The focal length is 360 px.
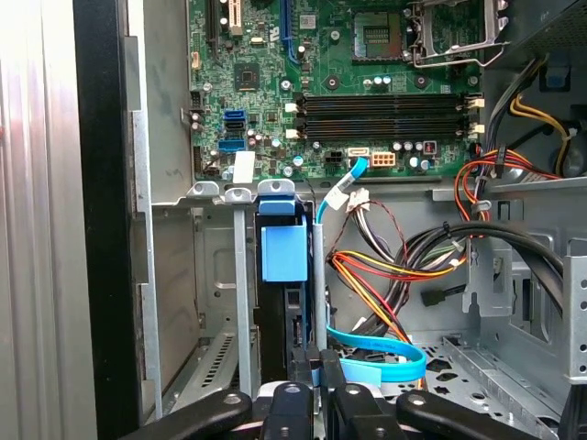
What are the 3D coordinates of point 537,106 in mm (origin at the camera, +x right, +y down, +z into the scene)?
(213, -103, 313)

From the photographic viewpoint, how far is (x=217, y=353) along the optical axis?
27.4 centimetres

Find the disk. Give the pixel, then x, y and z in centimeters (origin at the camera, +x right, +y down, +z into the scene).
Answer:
(280, 316), at (-0.7, 4.5, 17.6)

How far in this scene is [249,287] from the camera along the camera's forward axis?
0.585ft

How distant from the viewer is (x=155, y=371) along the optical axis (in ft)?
0.54

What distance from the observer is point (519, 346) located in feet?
0.86

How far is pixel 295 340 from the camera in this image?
17.7 cm

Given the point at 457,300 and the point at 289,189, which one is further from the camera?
the point at 457,300

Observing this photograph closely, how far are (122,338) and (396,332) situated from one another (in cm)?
17.5

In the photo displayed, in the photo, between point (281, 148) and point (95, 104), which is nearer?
point (95, 104)

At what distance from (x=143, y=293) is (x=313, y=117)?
0.20 m

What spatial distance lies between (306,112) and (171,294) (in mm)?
177

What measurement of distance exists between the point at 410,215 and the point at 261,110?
0.520 feet

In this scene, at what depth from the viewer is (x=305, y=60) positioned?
11.91 inches

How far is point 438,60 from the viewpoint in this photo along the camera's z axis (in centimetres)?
29.8

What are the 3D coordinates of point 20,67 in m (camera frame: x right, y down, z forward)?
(-0.246, -0.142, 0.323)

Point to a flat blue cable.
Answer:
[400, 372]

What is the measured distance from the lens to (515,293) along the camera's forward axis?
0.31 meters
